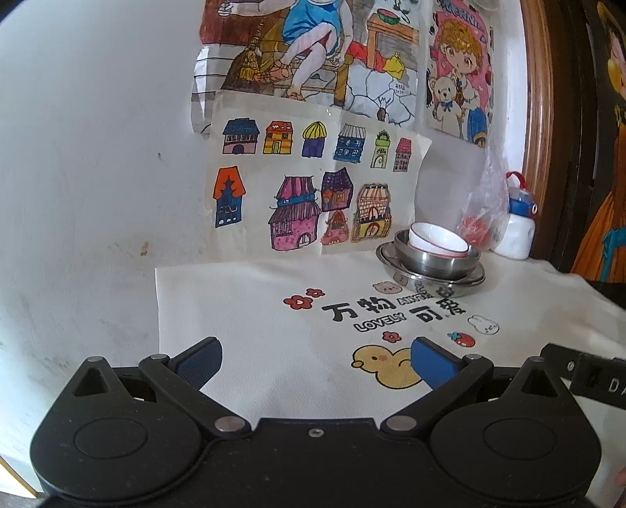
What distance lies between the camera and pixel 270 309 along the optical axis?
30.0 centimetres

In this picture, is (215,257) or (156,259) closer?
(156,259)

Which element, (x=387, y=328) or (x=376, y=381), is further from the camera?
(x=387, y=328)

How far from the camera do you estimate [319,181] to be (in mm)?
417

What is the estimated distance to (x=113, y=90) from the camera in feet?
0.79

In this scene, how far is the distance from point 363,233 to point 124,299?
1.279ft

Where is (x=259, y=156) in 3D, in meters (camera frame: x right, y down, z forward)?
(-0.075, -0.152, 0.366)

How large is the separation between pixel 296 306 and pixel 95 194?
0.29 metres

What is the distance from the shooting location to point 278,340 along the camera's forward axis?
0.836 ft

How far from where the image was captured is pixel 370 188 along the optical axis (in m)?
0.47

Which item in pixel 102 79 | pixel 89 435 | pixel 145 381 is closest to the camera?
pixel 89 435

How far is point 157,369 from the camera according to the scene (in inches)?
3.06

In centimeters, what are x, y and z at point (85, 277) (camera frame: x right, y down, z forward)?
(-31.1, 1.0, 30.7)

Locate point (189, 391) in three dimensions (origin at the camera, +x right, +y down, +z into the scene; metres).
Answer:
(-0.034, 0.033, 0.069)

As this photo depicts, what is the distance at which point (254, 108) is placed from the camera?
1.099 ft

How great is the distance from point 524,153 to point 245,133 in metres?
0.67

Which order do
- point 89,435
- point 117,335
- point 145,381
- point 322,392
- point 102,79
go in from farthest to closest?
point 117,335
point 102,79
point 322,392
point 145,381
point 89,435

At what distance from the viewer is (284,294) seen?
1.094ft

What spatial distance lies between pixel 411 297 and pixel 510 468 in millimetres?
325

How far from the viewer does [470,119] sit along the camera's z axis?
1.711 feet

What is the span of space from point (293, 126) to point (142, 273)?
287 mm

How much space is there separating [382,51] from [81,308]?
0.61 meters

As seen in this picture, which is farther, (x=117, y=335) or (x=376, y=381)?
(x=117, y=335)
